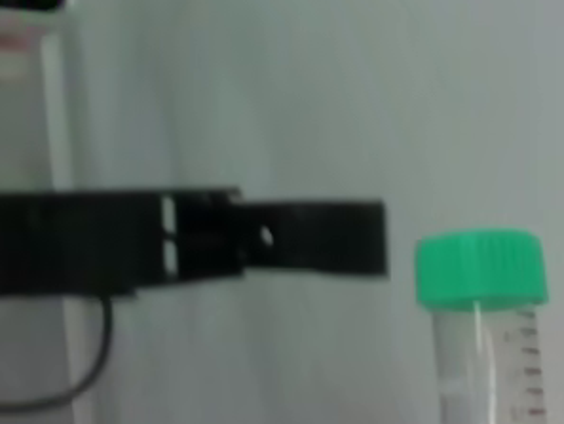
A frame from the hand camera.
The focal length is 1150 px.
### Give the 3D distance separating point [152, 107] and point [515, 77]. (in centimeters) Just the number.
65.8

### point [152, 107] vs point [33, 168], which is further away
point [33, 168]

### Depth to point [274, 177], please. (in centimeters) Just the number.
105.6

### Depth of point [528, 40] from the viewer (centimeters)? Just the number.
72.2

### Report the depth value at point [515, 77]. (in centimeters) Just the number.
73.7

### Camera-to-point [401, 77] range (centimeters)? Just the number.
85.1

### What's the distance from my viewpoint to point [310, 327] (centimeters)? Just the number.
102.8

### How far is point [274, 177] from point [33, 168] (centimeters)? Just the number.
79.3

